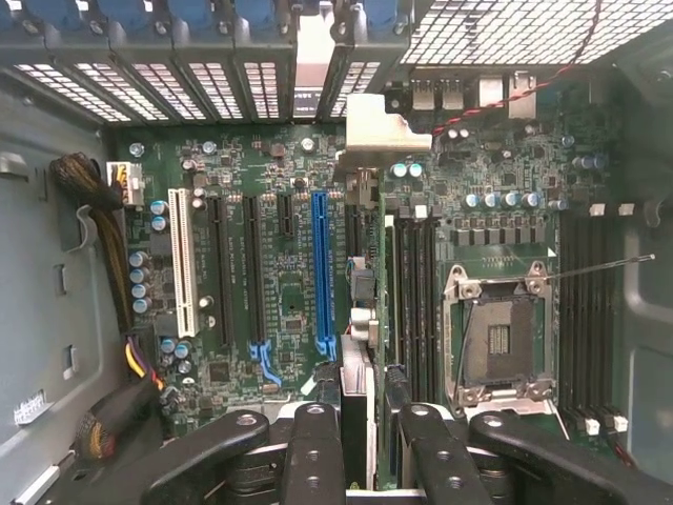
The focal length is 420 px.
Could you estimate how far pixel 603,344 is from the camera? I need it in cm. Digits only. 27.9
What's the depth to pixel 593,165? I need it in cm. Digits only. 27.0
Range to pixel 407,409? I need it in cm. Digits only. 10.9
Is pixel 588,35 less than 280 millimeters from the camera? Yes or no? Yes
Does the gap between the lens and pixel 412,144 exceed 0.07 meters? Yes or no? Yes
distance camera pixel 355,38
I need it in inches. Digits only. 5.7
